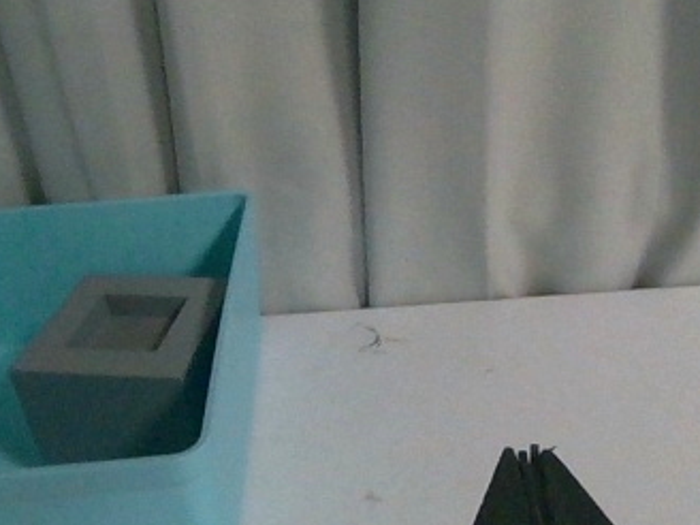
The depth of the surface at x=199, y=191 is 55 centimeters.
Looking at the surface at x=457, y=455 and the surface at x=683, y=289, what sits nearer the lens is the surface at x=457, y=455.
Relative to the camera, the surface at x=314, y=54 sits at a depth of 50 centimeters.
The surface at x=462, y=244 and the surface at x=199, y=191 sit about 18 centimeters from each other.
In camera coordinates, the surface at x=462, y=244 has a depth of 57 centimeters.
